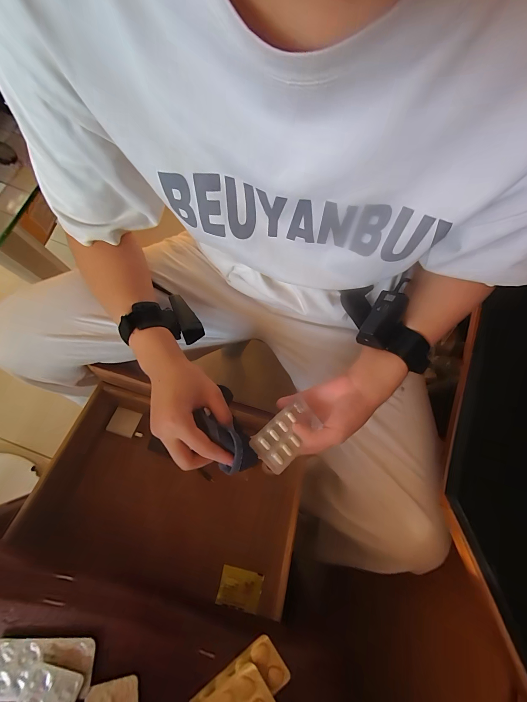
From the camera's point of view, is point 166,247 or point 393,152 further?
point 166,247

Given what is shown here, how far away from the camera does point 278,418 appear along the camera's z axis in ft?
1.051

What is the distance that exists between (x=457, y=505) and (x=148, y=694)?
1.160ft

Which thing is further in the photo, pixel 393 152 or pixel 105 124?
pixel 105 124

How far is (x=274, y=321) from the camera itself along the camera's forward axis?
17.95 inches

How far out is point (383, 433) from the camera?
0.394m

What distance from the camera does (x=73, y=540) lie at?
41.3cm

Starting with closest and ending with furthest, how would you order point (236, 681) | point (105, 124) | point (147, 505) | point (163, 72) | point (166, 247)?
point (163, 72), point (105, 124), point (236, 681), point (166, 247), point (147, 505)

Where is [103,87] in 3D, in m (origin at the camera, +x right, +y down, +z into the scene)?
(-0.107, -0.177, 0.189)

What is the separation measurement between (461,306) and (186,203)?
31.4 centimetres

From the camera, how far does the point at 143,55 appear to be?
176 mm

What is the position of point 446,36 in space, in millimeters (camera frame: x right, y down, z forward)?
(89, -152, 137)

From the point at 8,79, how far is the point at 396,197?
301mm

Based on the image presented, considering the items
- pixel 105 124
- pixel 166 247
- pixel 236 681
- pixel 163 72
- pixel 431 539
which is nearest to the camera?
pixel 163 72

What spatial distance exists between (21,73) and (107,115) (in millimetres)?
60

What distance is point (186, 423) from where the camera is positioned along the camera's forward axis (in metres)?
0.291

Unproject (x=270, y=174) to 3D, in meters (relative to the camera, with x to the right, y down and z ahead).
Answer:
(0.006, -0.139, 0.222)

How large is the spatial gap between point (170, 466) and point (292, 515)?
24.7cm

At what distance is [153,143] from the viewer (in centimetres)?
21.9

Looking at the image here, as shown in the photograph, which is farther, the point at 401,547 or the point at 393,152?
the point at 401,547

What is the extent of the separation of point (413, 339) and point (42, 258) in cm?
77.9

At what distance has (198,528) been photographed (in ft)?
1.643

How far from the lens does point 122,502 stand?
0.473 meters
